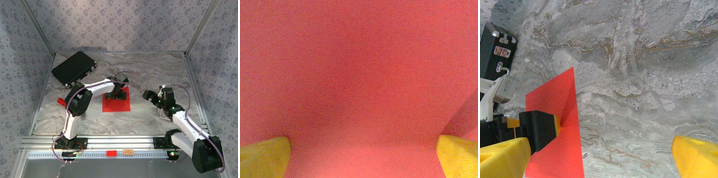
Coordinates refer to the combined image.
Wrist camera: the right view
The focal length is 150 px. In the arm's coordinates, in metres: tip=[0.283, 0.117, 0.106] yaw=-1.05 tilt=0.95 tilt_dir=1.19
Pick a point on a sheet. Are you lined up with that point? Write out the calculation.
Sheet: pixel (560, 148)
Going straight down, the gripper lands at: (654, 135)
Gap right in the picture ≈ -0.174 m
Gap up in the picture ≈ -0.027 m
Picture right, in the arm's axes = (cos(yaw), sin(yaw)) = (cos(-1.05), sin(-1.05)) = (0.498, -0.867)
Picture up, in the arm's axes = (-sin(yaw), cos(yaw)) = (0.867, 0.498)
Move = gap right × picture right + gap up × picture up = -0.174 × (0.498, -0.867) + (-0.027) × (0.867, 0.498) = (-0.110, 0.137) m
Target = tip + move = (0.283, 0.117) + (-0.110, 0.137) = (0.173, 0.254) m
Distance to move = √((-0.110)² + 0.137²) = 0.176 m
Lined up (within 0.02 m)? 0.176 ≥ 0.02, so no
